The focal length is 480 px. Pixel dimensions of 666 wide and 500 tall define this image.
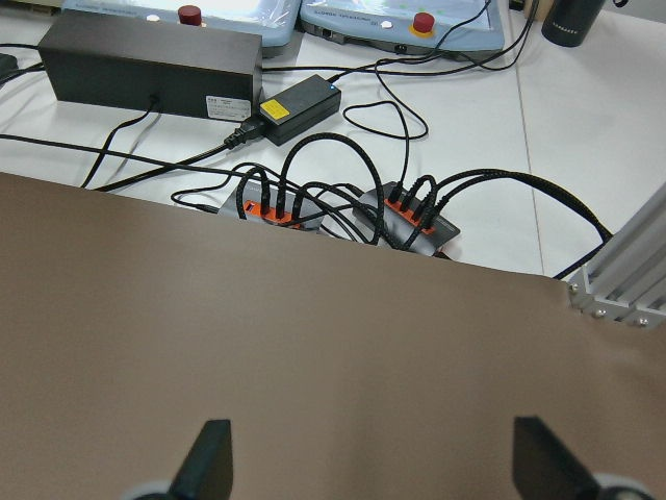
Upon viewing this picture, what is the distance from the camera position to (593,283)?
14.28 inches

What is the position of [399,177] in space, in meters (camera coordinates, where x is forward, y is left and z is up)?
(0.540, -0.073, 0.084)

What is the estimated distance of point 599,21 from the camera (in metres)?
0.821

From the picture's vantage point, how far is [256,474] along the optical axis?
0.279 m

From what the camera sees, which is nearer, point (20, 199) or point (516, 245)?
point (20, 199)

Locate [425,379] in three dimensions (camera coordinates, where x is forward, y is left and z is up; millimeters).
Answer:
(331, -63, -87)

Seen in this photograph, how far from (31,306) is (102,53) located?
0.292 meters

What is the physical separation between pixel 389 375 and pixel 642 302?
19.9cm

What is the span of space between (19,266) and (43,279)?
0.022m

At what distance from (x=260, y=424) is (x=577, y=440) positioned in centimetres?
20.7

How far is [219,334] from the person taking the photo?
33.0 cm

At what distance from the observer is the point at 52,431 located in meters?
0.277

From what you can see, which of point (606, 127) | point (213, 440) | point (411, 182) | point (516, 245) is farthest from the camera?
point (606, 127)

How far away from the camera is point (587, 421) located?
0.327 metres

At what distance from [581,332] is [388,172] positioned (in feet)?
0.863

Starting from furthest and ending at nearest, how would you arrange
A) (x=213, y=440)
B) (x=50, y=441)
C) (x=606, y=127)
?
1. (x=606, y=127)
2. (x=50, y=441)
3. (x=213, y=440)

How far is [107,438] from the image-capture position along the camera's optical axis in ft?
0.917

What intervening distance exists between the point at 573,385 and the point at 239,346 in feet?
0.775

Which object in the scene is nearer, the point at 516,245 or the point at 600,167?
the point at 516,245

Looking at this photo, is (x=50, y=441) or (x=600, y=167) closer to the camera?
(x=50, y=441)

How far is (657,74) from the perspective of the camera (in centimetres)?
75.3

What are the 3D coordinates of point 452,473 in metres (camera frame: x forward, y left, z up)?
(0.294, -0.072, -0.134)

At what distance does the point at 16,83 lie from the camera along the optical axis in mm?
540
